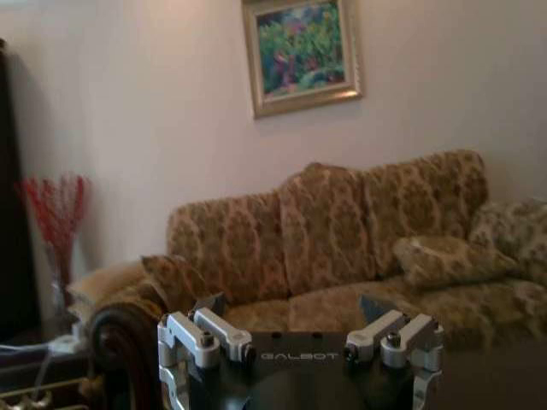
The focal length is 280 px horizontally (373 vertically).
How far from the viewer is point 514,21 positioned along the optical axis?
1.925 meters

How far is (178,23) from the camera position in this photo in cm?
202.3

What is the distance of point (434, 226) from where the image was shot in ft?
5.314

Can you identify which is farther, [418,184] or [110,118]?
[110,118]

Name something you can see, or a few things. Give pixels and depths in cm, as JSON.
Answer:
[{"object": "sofa", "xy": [342, 248], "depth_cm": 165.5}]

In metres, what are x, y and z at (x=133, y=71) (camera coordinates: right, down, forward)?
(-1.064, -0.778, 2.040)

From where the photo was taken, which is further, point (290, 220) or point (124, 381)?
point (290, 220)

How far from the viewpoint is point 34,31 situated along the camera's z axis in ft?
6.767

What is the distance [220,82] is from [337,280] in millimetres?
1326

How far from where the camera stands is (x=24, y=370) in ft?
4.007

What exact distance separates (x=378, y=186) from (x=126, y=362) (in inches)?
58.53

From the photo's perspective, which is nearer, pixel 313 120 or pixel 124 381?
pixel 124 381

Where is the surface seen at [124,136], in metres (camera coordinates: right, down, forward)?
(-1.138, -0.418, 2.052)

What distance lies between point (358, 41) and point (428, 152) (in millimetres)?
777

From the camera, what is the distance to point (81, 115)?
206.1cm

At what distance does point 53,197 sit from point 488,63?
3.144 m

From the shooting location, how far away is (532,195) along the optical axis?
1.921 m

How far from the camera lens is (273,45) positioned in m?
1.990
